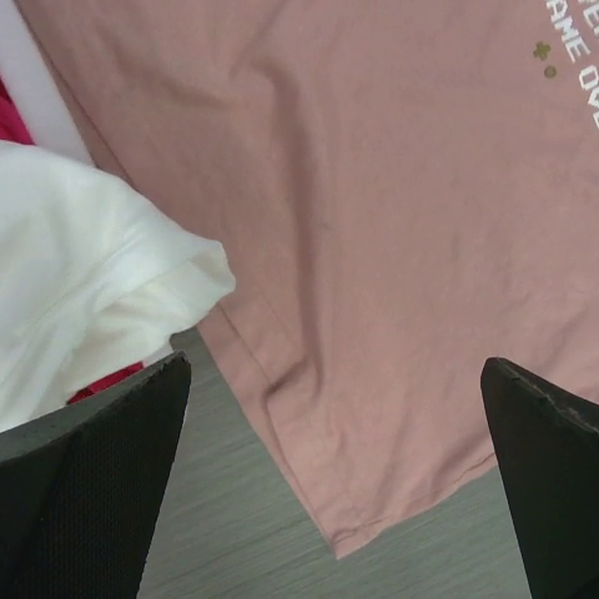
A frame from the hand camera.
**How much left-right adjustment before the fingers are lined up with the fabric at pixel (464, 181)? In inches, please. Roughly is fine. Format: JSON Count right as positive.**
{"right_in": 3}

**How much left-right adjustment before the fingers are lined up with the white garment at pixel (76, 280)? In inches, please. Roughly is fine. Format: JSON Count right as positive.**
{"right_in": -4}

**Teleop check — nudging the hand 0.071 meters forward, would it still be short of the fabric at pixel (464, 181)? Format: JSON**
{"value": true}

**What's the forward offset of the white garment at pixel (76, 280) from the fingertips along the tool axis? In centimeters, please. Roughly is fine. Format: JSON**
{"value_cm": 4}

